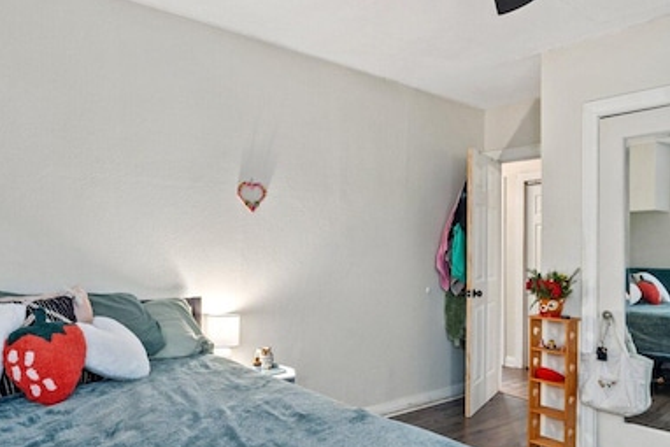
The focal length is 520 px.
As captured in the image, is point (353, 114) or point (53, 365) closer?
point (53, 365)

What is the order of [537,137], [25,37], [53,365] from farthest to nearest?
[537,137]
[25,37]
[53,365]

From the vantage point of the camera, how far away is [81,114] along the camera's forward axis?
2727 millimetres

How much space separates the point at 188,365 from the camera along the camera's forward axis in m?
2.39

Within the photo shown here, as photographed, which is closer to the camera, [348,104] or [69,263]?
[69,263]

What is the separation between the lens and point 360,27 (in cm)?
312

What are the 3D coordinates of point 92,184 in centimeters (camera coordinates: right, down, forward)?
(-125, -19, 274)

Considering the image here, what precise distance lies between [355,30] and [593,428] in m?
2.75

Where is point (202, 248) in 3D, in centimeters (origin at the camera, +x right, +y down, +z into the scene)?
(-78, 15, 310)

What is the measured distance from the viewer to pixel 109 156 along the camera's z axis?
9.18ft

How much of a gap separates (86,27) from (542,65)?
8.81 feet

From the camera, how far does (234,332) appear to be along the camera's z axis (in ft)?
9.65

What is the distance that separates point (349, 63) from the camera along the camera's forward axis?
3.75 m

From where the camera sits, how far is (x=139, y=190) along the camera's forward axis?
2.88 meters

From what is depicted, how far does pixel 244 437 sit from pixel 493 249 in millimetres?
3379

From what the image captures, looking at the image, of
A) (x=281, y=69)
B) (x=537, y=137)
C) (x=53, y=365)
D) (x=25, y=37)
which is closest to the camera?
(x=53, y=365)

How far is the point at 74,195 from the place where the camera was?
268cm

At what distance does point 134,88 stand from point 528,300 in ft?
14.3

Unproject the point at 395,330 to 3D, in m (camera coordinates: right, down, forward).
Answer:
(0.47, 0.84, 4.01)

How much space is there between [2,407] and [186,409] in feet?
2.07

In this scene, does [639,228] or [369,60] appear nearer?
[639,228]

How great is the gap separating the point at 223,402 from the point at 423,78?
296 centimetres

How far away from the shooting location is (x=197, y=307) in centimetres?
305
